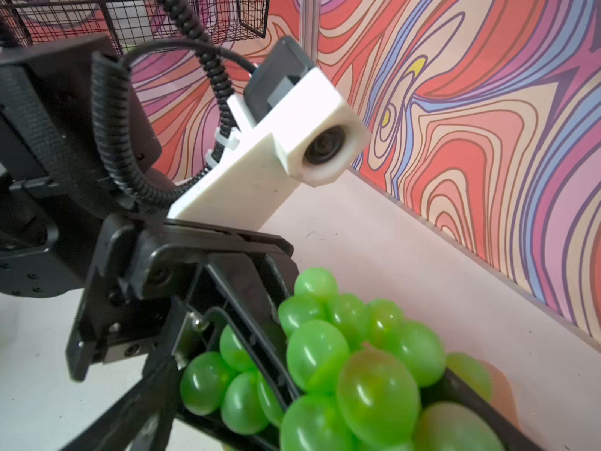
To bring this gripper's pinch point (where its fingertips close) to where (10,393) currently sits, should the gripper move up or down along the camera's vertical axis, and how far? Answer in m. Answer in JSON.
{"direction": "down", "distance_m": 0.138}

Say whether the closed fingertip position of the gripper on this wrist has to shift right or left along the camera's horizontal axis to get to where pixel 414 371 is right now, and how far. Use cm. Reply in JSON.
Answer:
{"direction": "right", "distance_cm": 3.7}

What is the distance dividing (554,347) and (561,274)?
105mm

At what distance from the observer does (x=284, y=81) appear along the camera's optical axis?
9.1 centimetres

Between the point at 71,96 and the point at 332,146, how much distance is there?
0.12m

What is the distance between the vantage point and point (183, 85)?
555 millimetres

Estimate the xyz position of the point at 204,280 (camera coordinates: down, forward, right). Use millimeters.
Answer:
(19, 94, -36)

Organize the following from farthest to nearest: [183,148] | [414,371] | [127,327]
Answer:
[183,148], [127,327], [414,371]

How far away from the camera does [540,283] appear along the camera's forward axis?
1.343 feet

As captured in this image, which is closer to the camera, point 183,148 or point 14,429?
point 14,429

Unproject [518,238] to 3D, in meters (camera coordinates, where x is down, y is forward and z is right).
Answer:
(0.020, 0.415, 0.352)

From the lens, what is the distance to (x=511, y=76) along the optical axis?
364mm

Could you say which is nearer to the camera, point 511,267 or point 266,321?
point 266,321

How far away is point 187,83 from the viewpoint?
55.7 centimetres

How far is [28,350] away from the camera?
32.6cm

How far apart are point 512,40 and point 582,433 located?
0.45 m

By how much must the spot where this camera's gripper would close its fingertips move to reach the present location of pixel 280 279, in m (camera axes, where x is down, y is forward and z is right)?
(-0.026, 0.023, -0.006)

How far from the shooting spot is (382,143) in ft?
1.90

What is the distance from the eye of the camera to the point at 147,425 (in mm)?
74

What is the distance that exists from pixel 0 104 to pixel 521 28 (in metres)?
0.52

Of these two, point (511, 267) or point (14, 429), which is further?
point (511, 267)

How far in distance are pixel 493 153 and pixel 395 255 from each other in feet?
0.70

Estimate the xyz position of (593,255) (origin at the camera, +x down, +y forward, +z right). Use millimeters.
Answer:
(37, 349, 394)

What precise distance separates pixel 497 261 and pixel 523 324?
0.379ft

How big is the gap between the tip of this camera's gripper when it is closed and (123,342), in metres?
0.07

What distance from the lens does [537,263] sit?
0.41 meters

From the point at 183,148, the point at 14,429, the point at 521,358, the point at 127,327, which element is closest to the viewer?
the point at 127,327
